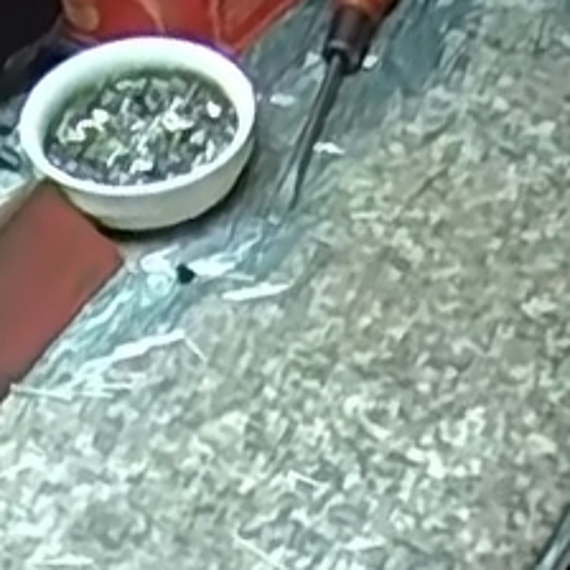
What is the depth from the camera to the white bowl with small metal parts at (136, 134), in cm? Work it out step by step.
Opposite edges: (17, 134), (255, 134)
Real span across the line of sight ≈ 7.6 cm
Span in the image = 255 − 17 = 238 px
Focal length ≈ 1480 px
Distance from the camera = focal length × real span / span in the image = 1480 × 7.6 / 238 = 47.3 cm
